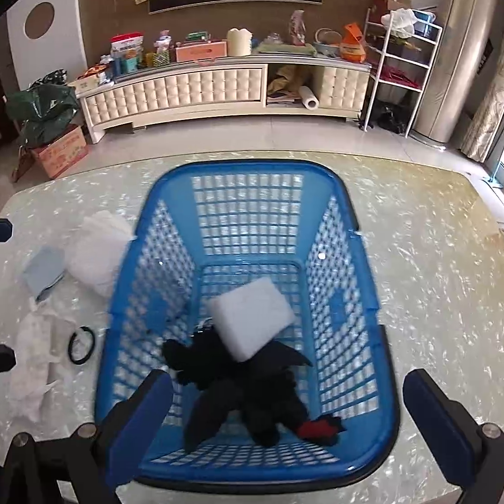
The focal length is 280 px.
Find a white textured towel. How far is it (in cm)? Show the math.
Position in the image: (249, 315)
Edge pixels: (238, 287), (265, 343)
Span in the image = √((265 − 238)² + (343 − 287)²) = 62 px
Actual span ≈ 5.6 cm
Distance = focal length × actual span / span in the image = 280 × 5.6 / 62 = 25.3 cm
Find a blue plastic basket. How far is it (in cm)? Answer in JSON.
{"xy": [219, 225], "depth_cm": 30.3}
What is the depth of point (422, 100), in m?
1.273
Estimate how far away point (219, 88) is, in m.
1.185
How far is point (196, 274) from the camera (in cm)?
32.7
